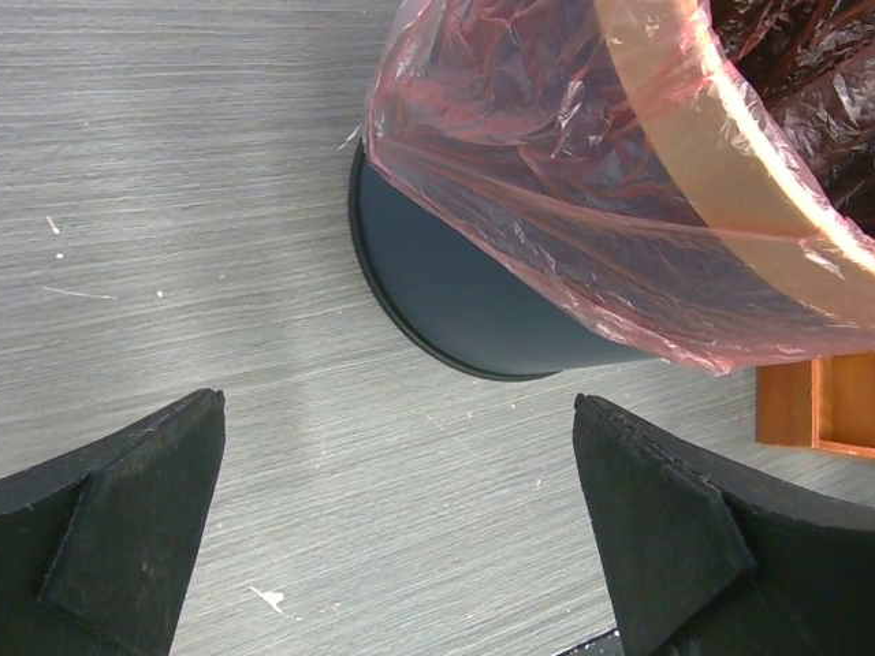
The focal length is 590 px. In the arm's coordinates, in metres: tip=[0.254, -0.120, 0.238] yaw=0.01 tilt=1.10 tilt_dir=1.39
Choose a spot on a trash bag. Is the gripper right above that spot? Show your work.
Trash bag: pixel (570, 126)
Spot straight below the gripper: (269, 425)
Offset right in the image ~ 0.053 m
Offset up in the image ~ 0.084 m
Image right, in the arm's axes = (cos(yaw), sin(yaw)) = (cos(0.01), sin(0.01)) = (1.000, 0.010)
Image up, in the arm's axes = (-sin(yaw), cos(yaw)) = (-0.010, 1.000)
Move = offset right * image right + offset up * image up = 0.053 * (1.000, 0.010) + 0.084 * (-0.010, 1.000) = (0.052, 0.085) m
New position = tip + move = (0.254, -0.120) + (0.052, 0.085) = (0.306, -0.035) m
Length of the move = sqrt(0.052**2 + 0.085**2) = 0.100 m
Lined up (within 0.02 m)? 0.100 >= 0.02, so no
